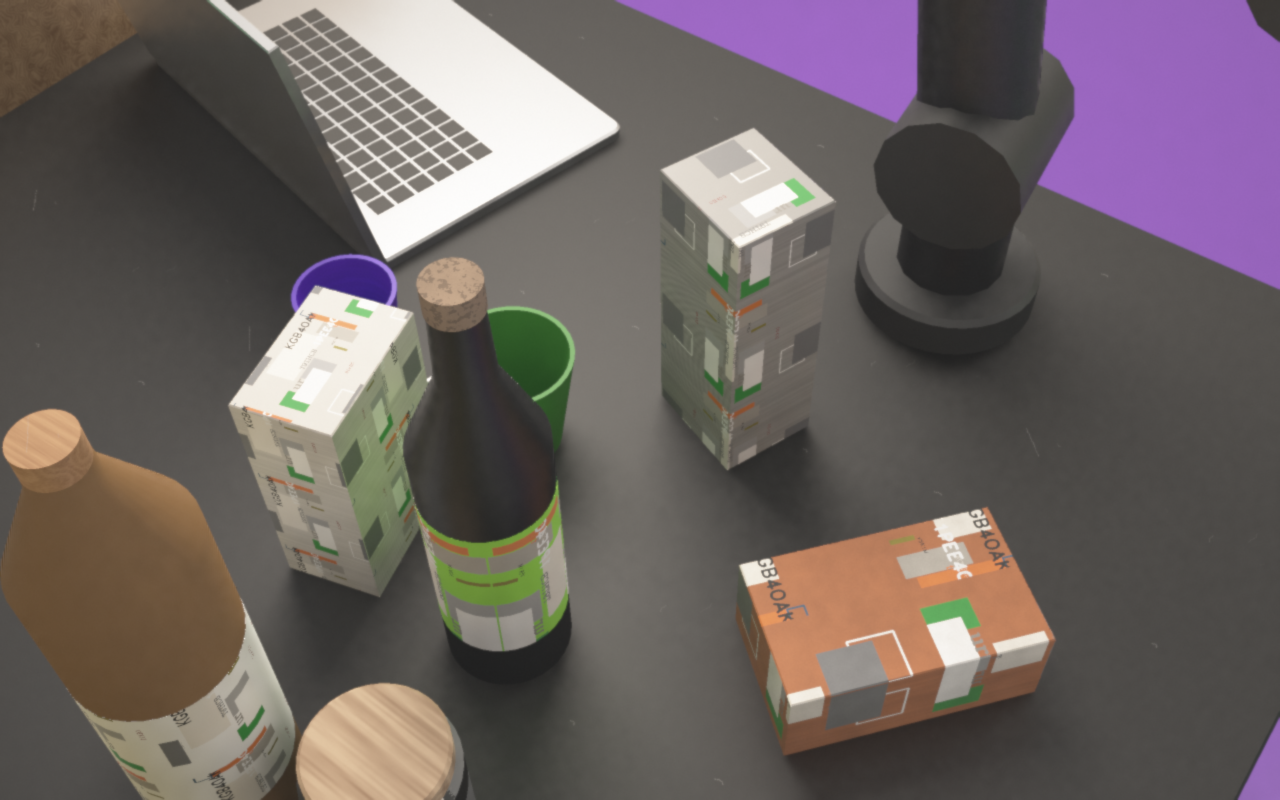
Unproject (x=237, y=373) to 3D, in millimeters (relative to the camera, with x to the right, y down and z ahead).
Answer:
(-285, -19, 986)

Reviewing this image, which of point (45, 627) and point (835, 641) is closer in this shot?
point (45, 627)

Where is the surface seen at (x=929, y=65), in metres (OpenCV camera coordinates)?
(0.178, -0.205, 0.856)

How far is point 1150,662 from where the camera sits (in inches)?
32.63

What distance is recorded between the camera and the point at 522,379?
0.949m

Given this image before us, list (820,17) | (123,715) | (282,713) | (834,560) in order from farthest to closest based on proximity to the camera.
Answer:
(820,17) > (834,560) > (282,713) > (123,715)

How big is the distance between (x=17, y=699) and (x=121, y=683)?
25.6cm

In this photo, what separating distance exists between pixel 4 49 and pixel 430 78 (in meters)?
0.348

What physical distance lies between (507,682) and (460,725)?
1.46 inches

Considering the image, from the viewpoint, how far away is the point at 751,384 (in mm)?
870

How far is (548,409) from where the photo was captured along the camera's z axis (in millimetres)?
879

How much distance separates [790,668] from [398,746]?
8.45 inches

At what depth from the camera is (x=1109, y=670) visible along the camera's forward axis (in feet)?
2.710

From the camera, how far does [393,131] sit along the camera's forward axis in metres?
1.135

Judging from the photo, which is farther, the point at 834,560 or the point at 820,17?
the point at 820,17

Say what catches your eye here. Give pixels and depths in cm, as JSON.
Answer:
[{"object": "box", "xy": [337, 436], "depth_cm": 74.8}]

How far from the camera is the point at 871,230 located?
1019 mm

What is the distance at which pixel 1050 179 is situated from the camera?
2.402 m
